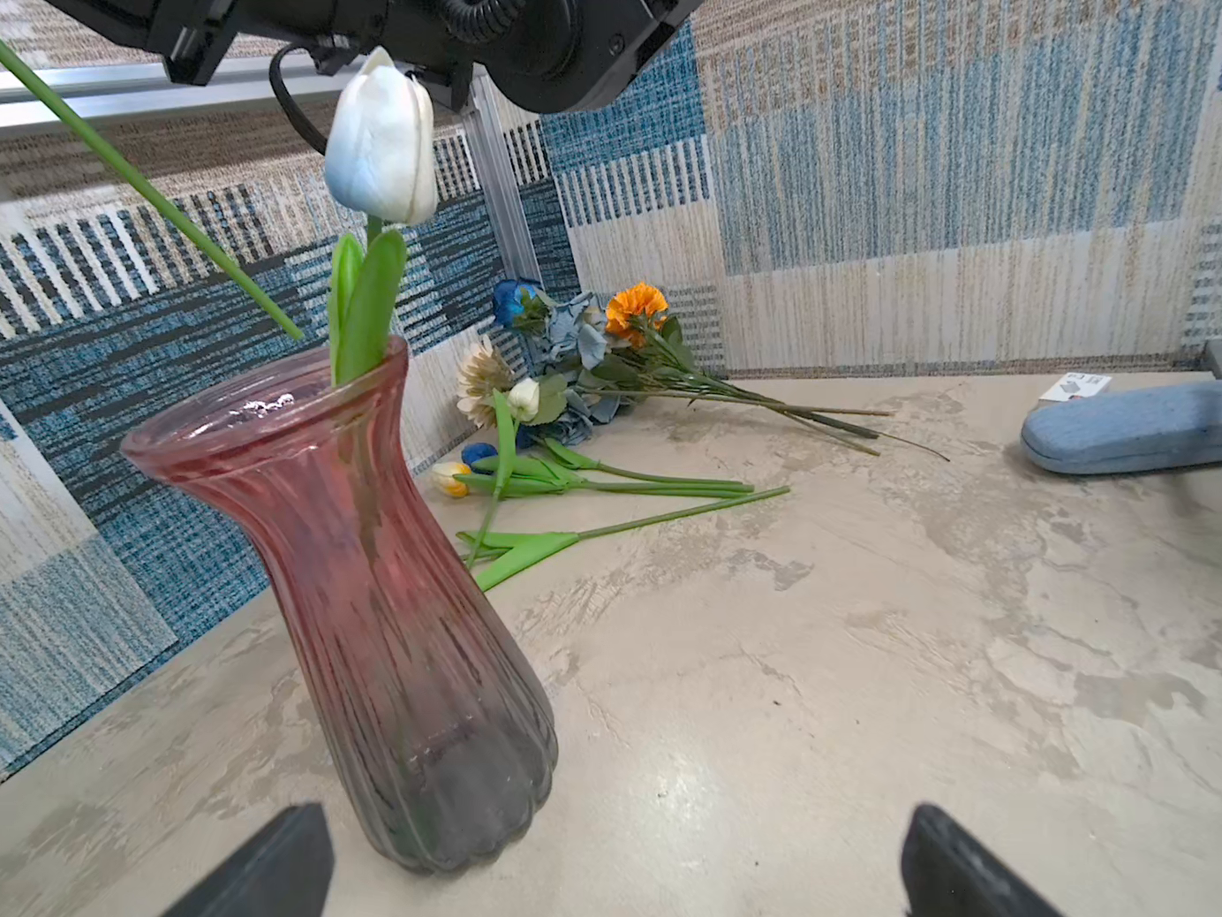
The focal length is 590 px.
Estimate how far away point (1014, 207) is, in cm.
53.6
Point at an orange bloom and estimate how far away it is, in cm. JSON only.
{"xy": [639, 300], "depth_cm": 65.3}
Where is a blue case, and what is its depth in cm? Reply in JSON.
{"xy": [1210, 421], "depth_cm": 37.2}
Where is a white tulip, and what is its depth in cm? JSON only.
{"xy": [380, 171], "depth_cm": 16.7}
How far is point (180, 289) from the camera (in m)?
0.527
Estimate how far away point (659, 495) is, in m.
0.527
